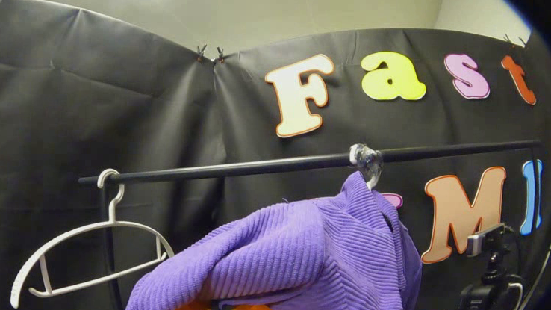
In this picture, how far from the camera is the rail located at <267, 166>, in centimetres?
28.3 centimetres.
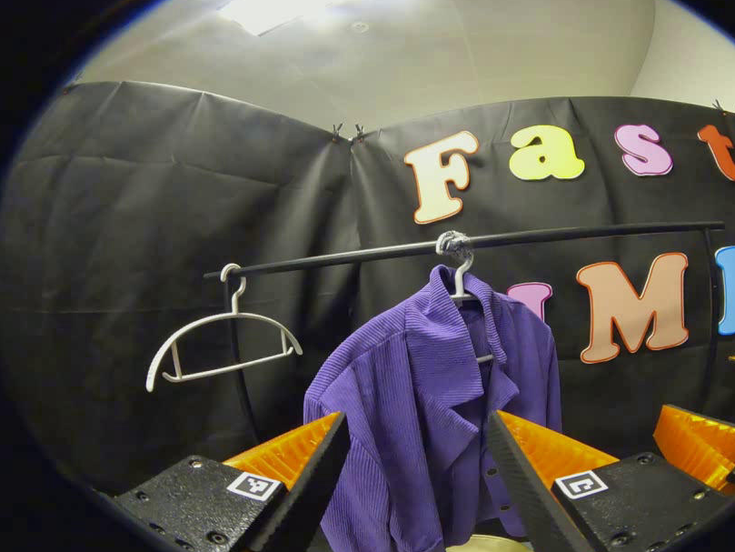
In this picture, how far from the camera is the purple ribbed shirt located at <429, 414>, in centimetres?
25.5 centimetres.
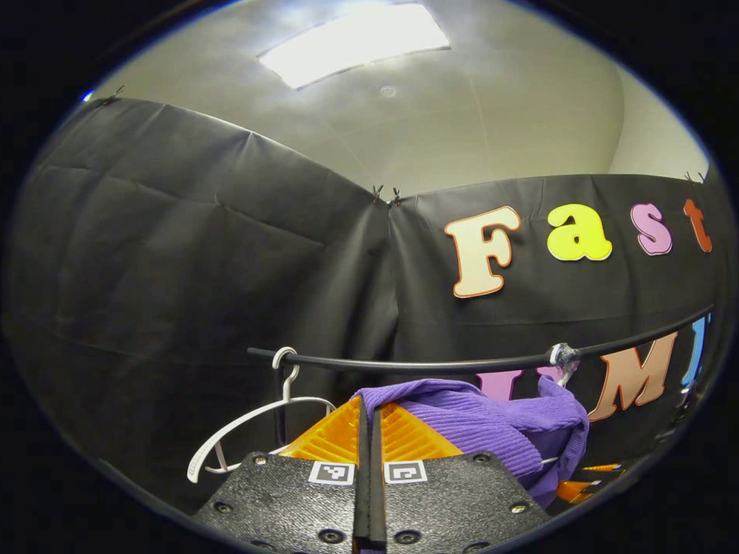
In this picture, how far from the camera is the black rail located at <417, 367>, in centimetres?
25.0 centimetres.
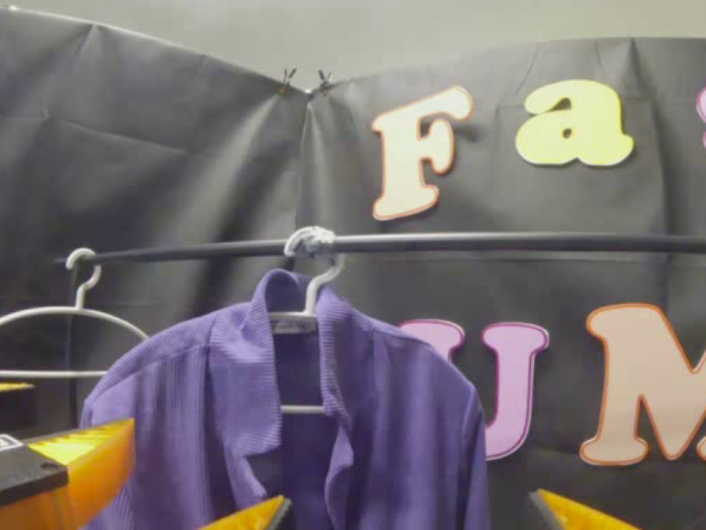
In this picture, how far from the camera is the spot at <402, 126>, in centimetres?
106.8 centimetres.
